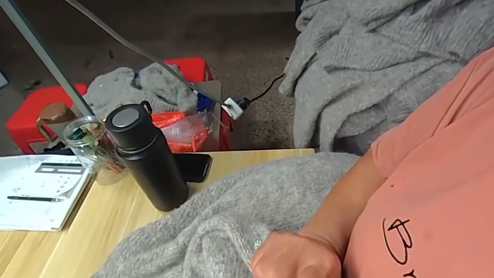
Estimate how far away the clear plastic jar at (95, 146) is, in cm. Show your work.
Edge pixels: (78, 118), (112, 184)
Physical size ≈ 17.2 cm
Size in the image = √((112 − 78)² + (184 − 118)²) = 74 px
Focal length ≈ 270 px
Distance from the camera = focal length × physical size / size in the image = 270 × 17.2 / 74 = 62.8 cm
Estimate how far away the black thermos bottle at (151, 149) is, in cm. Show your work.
Edge pixels: (123, 105), (172, 209)
Physical size ≈ 22.6 cm
Size in the image = √((172 − 123)² + (209 − 105)²) = 115 px
Distance from the camera = focal length × physical size / size in the image = 270 × 22.6 / 115 = 53.1 cm
